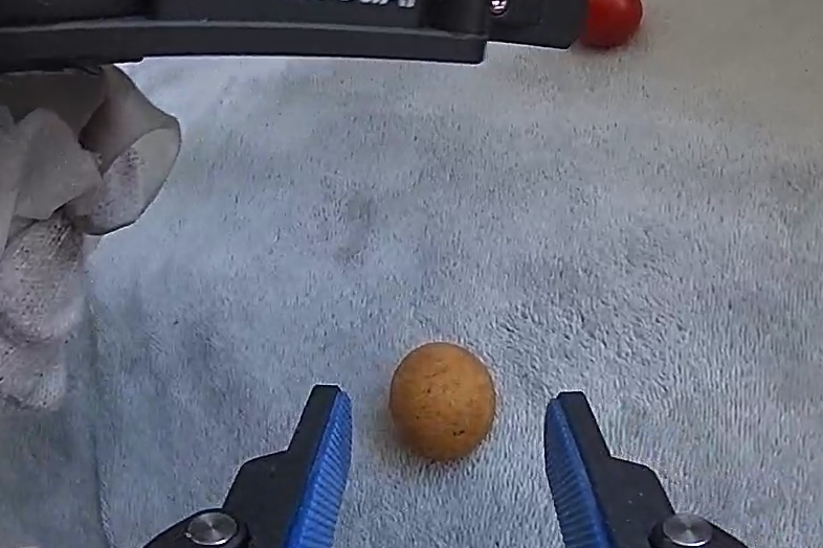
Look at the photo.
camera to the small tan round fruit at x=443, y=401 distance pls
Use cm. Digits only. 14.2
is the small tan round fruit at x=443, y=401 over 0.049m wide No.
